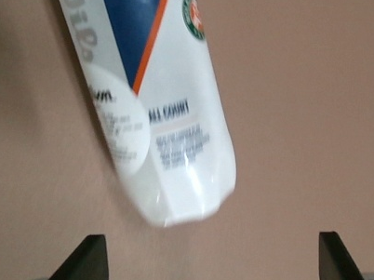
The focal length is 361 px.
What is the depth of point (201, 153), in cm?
22.6
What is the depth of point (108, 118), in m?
0.21
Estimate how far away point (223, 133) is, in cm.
24.3
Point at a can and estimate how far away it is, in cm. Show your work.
Pixel: (138, 61)
Endpoints: (80, 62), (201, 21)
Apparent size = sqrt((201 - 80)^2 + (62 - 21)^2) = 128 px
Physical size ≈ 7.4 cm
Distance from the camera = focal length * physical size / apparent size = 361 * 7.4 / 128 = 20.9 cm
